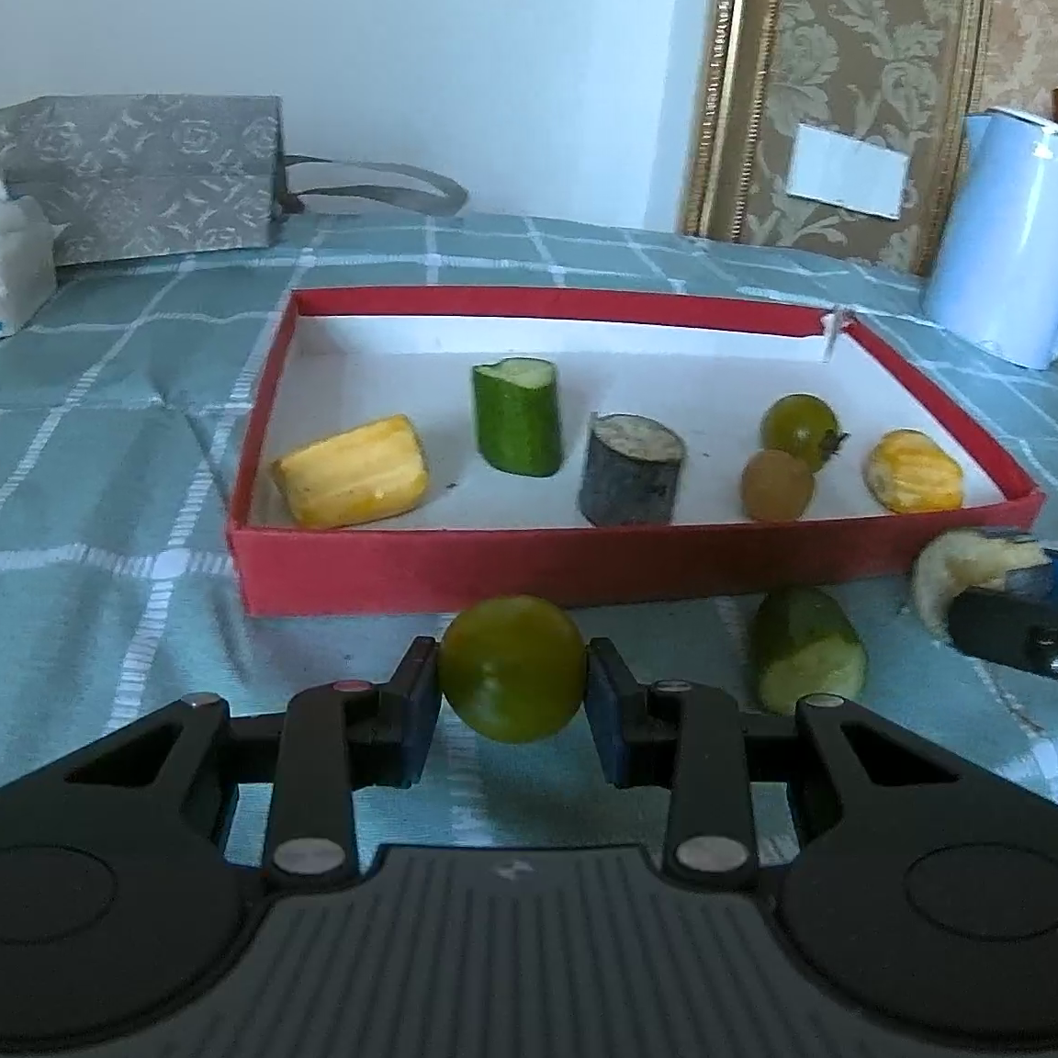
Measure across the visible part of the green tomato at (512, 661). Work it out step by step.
True size ≈ 3.0 cm
Edges: (512, 597), (512, 742)
Apparent size = 742 - 597 = 145 px
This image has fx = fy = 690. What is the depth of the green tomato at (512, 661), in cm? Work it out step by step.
Distance from the camera = focal length × true size / apparent size = 690 × 3.0 / 145 = 14.3 cm
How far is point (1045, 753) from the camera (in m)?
0.162
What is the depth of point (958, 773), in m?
0.066
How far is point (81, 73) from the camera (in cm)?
56.8
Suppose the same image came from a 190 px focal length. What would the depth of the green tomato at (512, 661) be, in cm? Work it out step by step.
Distance from the camera = focal length × true size / apparent size = 190 × 3.0 / 145 = 3.9 cm
